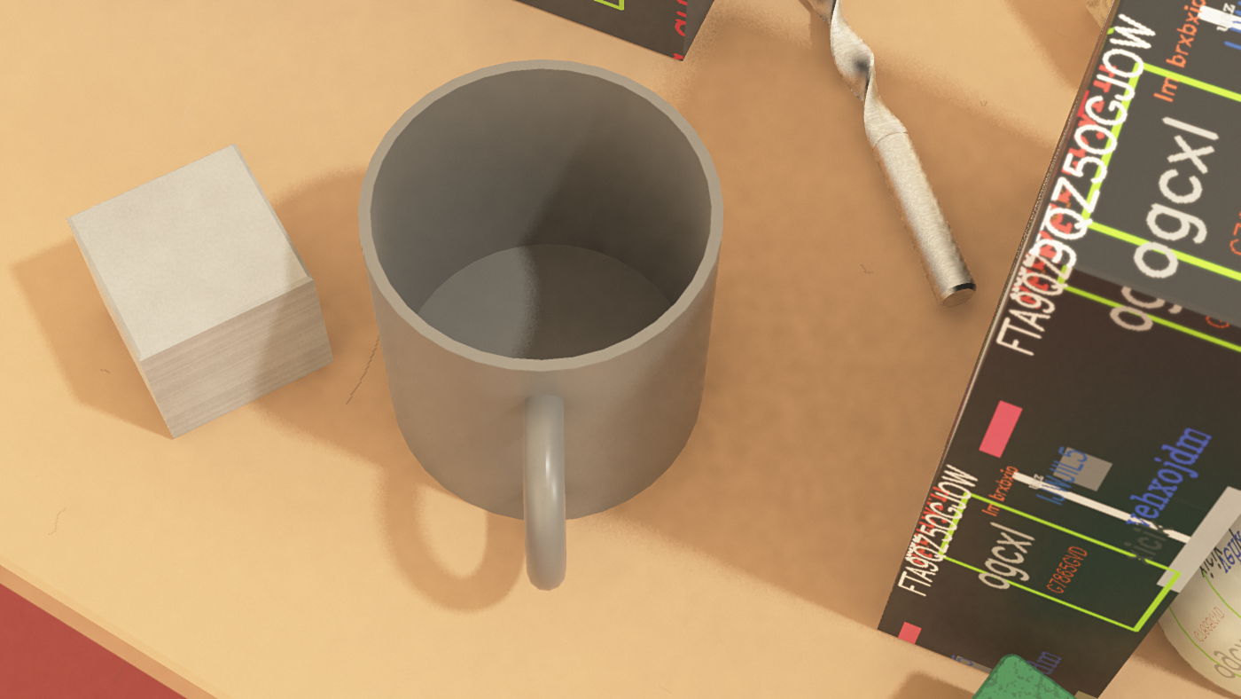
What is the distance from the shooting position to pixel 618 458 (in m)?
0.51

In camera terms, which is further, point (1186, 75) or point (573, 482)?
point (573, 482)

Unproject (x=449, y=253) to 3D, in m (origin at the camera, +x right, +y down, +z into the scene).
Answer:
(-0.049, -0.028, 0.560)

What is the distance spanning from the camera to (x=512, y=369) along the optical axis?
459mm

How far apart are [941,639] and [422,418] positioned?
150mm

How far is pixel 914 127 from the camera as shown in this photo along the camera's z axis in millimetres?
604

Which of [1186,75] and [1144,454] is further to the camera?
[1144,454]

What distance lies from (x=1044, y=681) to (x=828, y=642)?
6.6 cm

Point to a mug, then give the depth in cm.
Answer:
(543, 269), 57.3 cm

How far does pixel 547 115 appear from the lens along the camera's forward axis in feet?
1.70

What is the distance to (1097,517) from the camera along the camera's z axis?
42.2 centimetres

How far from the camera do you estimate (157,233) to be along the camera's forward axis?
1.716 ft

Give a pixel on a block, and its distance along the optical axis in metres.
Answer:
[204,288], 0.515 metres

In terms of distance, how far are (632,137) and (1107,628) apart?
0.17 m

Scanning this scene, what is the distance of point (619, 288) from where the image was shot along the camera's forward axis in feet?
1.87

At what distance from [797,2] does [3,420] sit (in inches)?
10.93

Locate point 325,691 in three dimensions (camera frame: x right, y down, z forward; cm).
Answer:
(-7.9, 9.1, 51.6)

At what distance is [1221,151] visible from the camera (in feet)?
1.18
